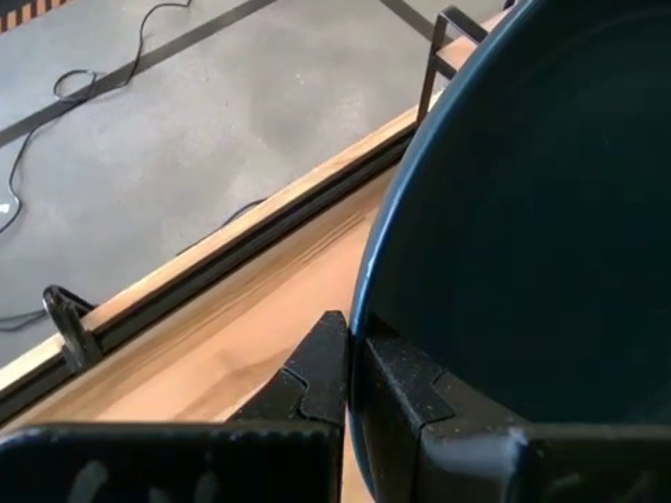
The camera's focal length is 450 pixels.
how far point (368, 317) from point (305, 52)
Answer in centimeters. 179.2 cm
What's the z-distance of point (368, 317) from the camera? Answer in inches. 3.8 in
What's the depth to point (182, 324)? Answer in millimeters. 385 mm
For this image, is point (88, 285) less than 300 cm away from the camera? yes
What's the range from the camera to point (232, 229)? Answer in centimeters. 40.8 cm
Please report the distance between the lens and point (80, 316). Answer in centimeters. 37.8 cm
